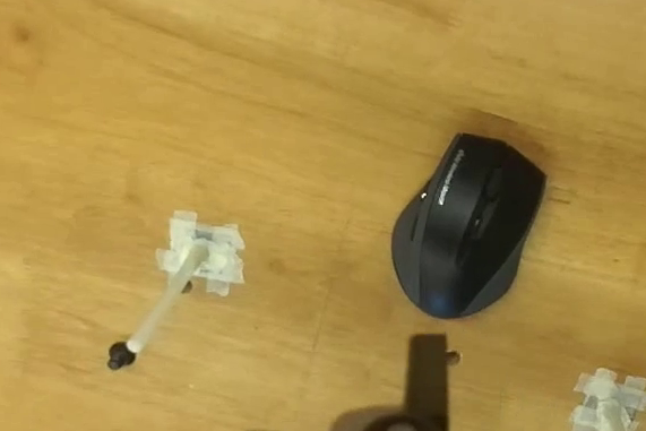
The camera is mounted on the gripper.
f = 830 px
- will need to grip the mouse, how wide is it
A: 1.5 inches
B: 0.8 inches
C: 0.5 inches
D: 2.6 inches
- D
